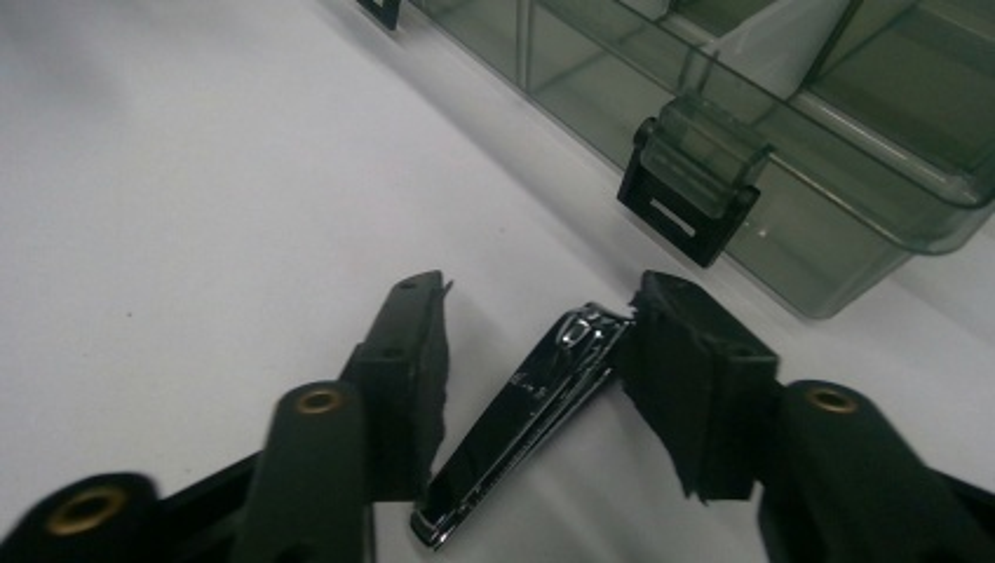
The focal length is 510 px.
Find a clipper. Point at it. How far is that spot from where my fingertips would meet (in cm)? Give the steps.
Where the fingertips would meet: at (536, 311), depth ~ 11.2 cm
Clipper: at (564, 371), depth ~ 9.0 cm
Ahead = object depth - fingertip depth = 9.0 - 11.2 = -2.2 cm
Right of the fingertips ~ 0.3 cm
Down from the fingertips ~ 0.9 cm
Total distance = sqrt(ahead**2 + right**2 + down**2) = sqrt((-2.2)**2 + 0.3**2 + 0.9**2) = 2.4 cm
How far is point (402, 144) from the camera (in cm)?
14.0
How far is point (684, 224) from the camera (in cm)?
10.8
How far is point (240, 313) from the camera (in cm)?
11.5
